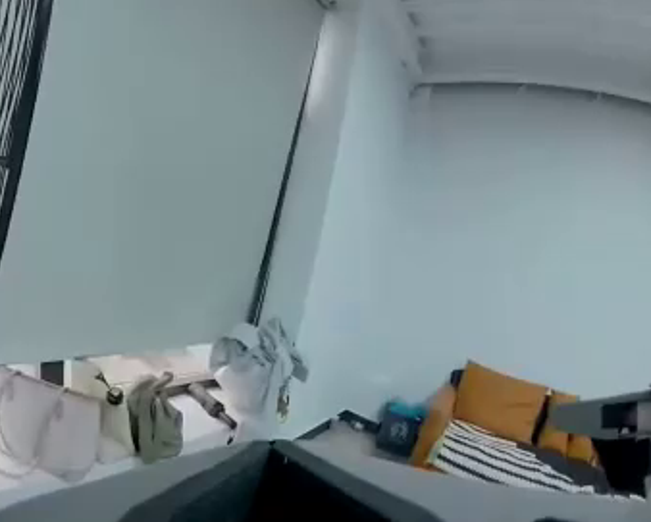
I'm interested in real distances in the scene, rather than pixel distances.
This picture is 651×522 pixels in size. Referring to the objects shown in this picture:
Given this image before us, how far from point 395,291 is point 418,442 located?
1023 millimetres

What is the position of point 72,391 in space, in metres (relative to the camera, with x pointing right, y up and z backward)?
(-0.587, -0.299, -0.476)

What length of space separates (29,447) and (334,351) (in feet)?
4.726

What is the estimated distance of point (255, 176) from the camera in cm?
123.2

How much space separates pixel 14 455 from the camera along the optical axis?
354 millimetres

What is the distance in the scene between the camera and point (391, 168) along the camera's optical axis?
196.5cm

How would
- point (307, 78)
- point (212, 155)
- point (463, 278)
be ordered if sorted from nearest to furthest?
point (212, 155) → point (307, 78) → point (463, 278)

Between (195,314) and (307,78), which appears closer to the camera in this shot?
(195,314)

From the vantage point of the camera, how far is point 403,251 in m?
2.096

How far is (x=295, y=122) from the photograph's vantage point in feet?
4.629

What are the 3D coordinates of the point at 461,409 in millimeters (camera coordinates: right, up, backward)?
(841, -849, -1575)

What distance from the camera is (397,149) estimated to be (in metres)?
2.009

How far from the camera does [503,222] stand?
1.846 meters

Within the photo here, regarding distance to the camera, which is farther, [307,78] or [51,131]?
[307,78]

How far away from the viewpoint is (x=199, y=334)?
1083 millimetres

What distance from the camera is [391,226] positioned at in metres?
2.106

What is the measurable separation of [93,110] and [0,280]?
1.713 ft

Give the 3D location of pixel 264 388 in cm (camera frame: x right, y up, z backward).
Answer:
(-21.8, -47.8, -100.7)

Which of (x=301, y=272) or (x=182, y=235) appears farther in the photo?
(x=301, y=272)

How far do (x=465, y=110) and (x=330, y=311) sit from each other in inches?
70.74

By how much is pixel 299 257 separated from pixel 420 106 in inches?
66.93

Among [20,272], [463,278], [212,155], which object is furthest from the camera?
[463,278]

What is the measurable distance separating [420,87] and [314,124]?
1.336 m
